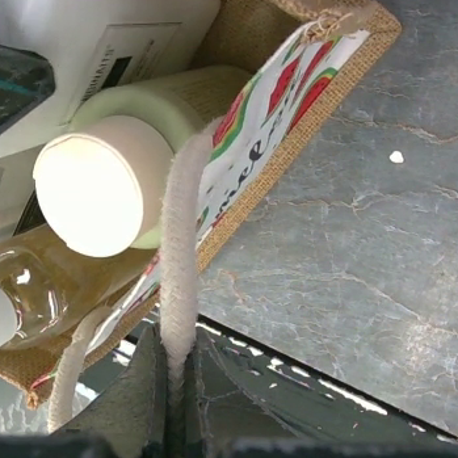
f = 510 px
For the fingertips to be even with the pale green bottle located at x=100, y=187, the arm must advance 6.1 centimeters.
Relative to the gripper, the pale green bottle is on the left.
